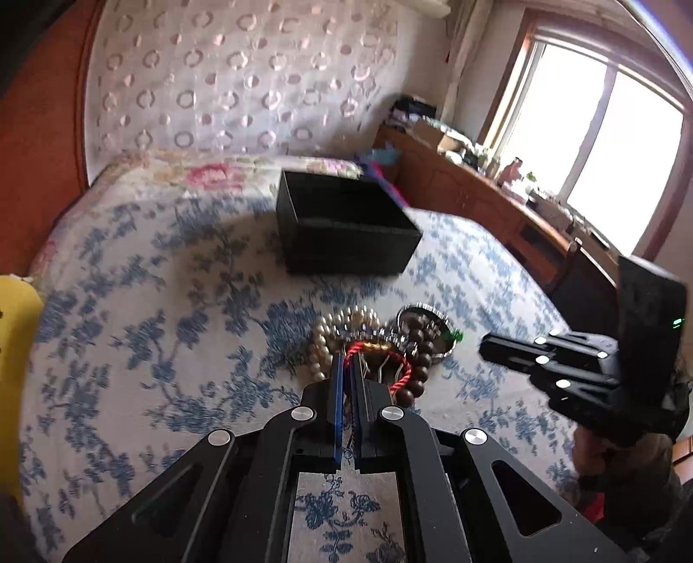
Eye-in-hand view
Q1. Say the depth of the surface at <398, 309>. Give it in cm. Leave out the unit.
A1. 25.2

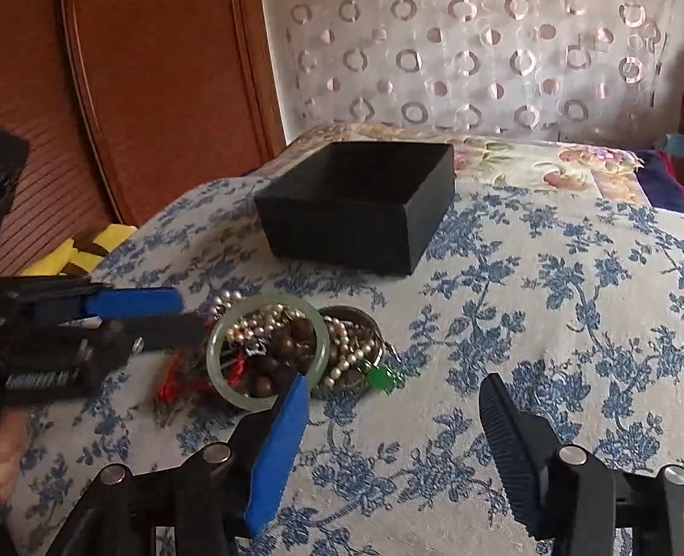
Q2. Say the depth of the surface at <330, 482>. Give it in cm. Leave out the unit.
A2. 15.5

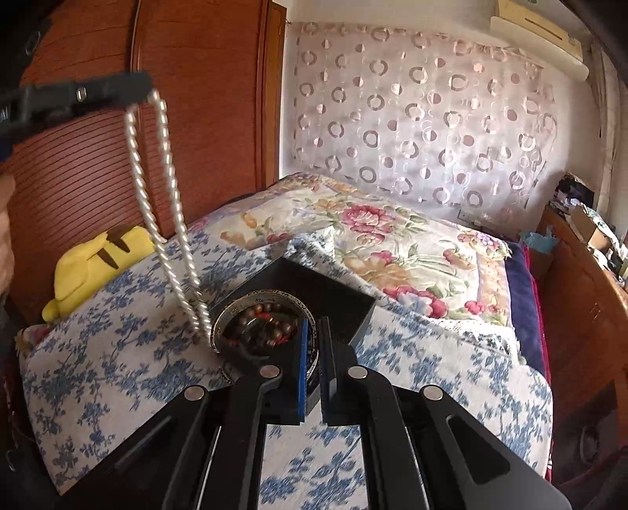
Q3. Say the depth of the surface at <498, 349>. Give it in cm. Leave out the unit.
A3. 53.0

